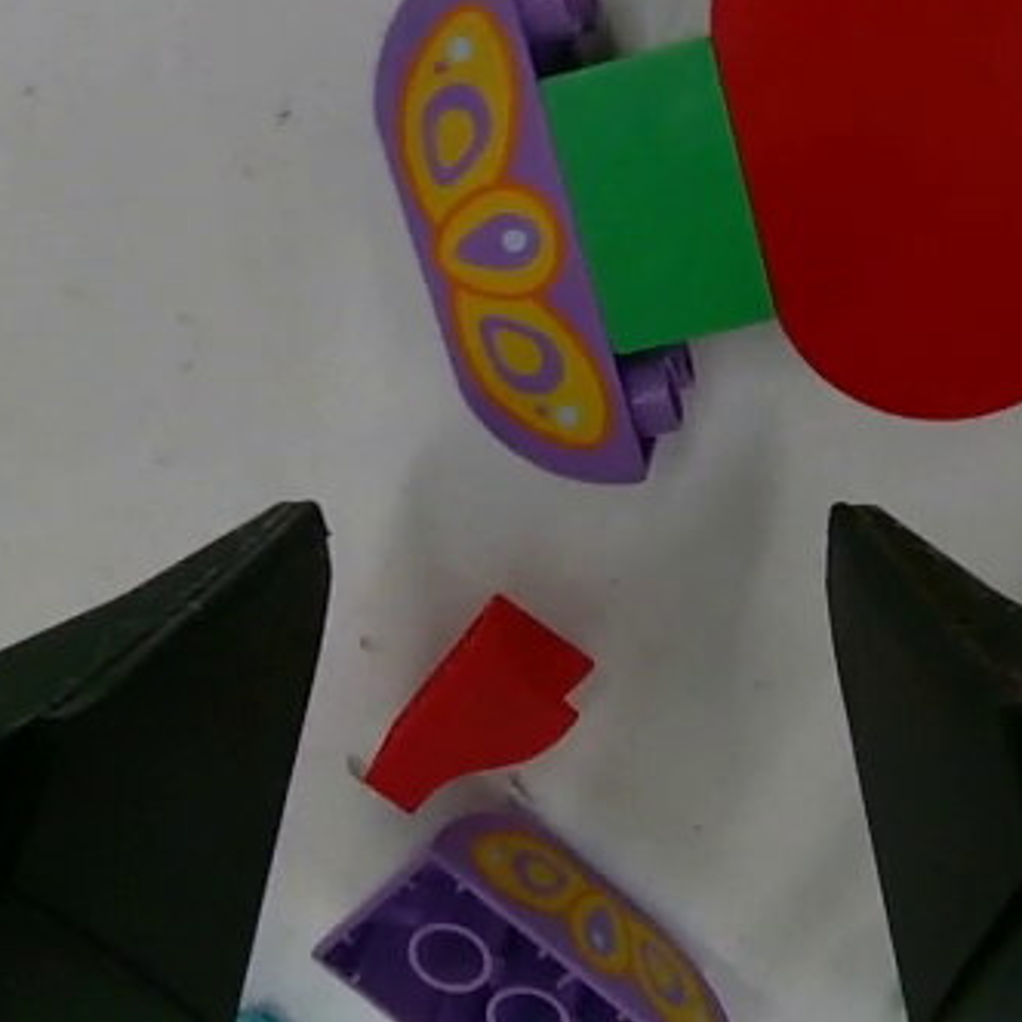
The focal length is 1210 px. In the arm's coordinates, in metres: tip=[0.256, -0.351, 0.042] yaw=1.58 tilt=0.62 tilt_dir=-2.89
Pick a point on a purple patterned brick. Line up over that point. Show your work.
Purple patterned brick: pixel (500, 949)
Going straight down, the gripper lands at: (606, 458)
Error right in the image ≈ -0.014 m
Error up in the image ≈ -0.074 m
Image right, in the arm's axes = (cos(yaw), sin(yaw)) = (cos(1.58), sin(1.58)) = (-0.009, 1.000)
Image up, in the arm's axes = (-sin(yaw), cos(yaw)) = (-1.000, -0.009)
Move = error right × image right + error up × image up = -0.014 × (-0.009, 1.000) + (-0.074) × (-1.000, -0.009) = (0.074, -0.013) m
New position = tip + move = (0.256, -0.351) + (0.074, -0.013) = (0.330, -0.364) m
Distance to move = √(0.074² + (-0.013)²) = 0.075 m
Lined up to begin with (within 0.02 m)? 0.075 ≥ 0.02, so no
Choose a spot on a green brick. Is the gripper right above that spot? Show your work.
Green brick: pixel (644, 143)
Going straight down, the gripper lands at: (606, 458)
Error right in the image ≈ 0.011 m
Error up in the image ≈ 0.047 m
Image right, in the arm's axes = (cos(yaw), sin(yaw)) = (cos(1.58), sin(1.58)) = (-0.009, 1.000)
Image up, in the arm's axes = (-sin(yaw), cos(yaw)) = (-1.000, -0.009)
Move = error right × image right + error up × image up = 0.011 × (-0.009, 1.000) + 0.047 × (-1.000, -0.009) = (-0.047, 0.011) m
New position = tip + move = (0.256, -0.351) + (-0.047, 0.011) = (0.209, -0.340) m
Distance to move = √((-0.047)² + 0.011²) = 0.048 m
Lined up (within 0.02 m)? 0.048 ≥ 0.02, so no
